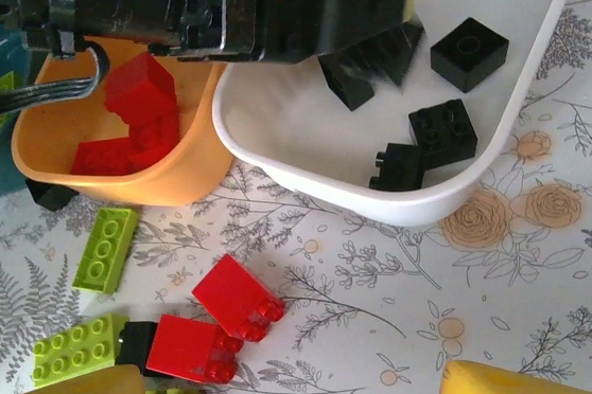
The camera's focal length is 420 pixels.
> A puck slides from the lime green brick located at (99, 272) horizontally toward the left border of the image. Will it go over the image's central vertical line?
No
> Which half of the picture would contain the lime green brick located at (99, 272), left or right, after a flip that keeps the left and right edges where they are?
Left
